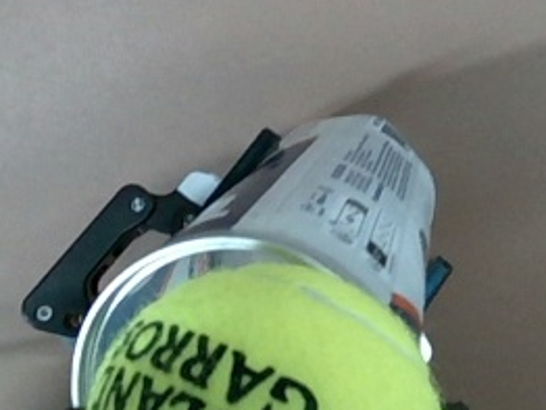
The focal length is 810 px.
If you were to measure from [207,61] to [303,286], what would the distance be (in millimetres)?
254

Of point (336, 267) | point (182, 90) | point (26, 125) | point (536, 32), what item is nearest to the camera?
point (336, 267)

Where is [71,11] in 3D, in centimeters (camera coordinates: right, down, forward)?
(-9.8, -9.5, 39.2)

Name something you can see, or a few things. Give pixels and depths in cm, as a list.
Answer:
- can (313,209): 21.9 cm

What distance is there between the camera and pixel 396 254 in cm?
22.5

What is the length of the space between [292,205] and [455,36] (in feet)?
0.54

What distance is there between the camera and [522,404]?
0.40 metres

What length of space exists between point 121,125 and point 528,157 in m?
0.20

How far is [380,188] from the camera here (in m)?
0.26

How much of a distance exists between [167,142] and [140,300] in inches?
7.90

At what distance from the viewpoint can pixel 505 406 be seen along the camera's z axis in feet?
1.31

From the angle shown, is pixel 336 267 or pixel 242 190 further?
pixel 242 190

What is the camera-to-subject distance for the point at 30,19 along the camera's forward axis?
40.0 centimetres

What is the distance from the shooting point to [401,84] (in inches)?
14.14

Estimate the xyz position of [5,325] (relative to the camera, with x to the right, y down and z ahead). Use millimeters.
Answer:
(-151, 68, 470)

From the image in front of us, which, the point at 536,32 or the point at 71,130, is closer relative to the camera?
the point at 536,32

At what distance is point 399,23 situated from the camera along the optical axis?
351 millimetres

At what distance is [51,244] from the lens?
44.2 cm
